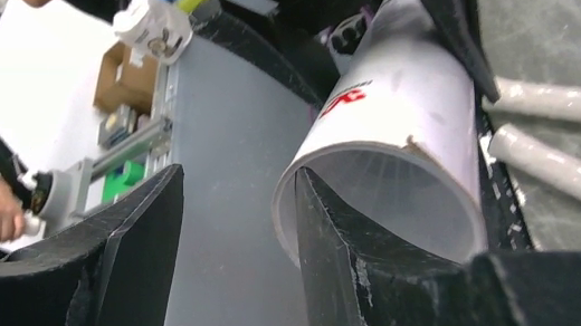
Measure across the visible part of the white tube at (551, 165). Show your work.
True size ≈ 2.5 cm
Opposite edges: (544, 181), (559, 151)
Size in pixels = √((559 − 544)² + (181 − 151)²) = 34 px
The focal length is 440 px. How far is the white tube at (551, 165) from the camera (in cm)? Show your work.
Distance = focal length × true size / size in pixels = 440 × 2.5 / 34 = 32.4 cm
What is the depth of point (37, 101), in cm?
237.7
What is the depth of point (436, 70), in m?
0.178
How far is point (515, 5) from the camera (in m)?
0.417
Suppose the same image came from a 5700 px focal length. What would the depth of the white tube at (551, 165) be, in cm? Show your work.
Distance = focal length × true size / size in pixels = 5700 × 2.5 / 34 = 419.1 cm
